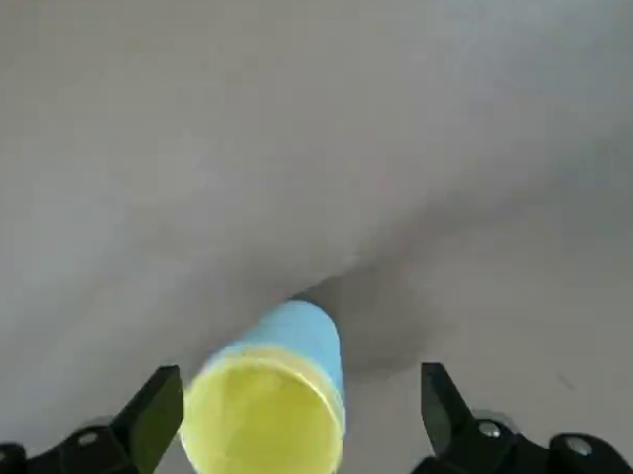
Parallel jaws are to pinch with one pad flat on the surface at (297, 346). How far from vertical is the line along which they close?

80 degrees

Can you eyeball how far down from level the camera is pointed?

75 degrees

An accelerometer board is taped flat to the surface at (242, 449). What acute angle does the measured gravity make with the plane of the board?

21 degrees

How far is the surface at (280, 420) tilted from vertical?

25 degrees

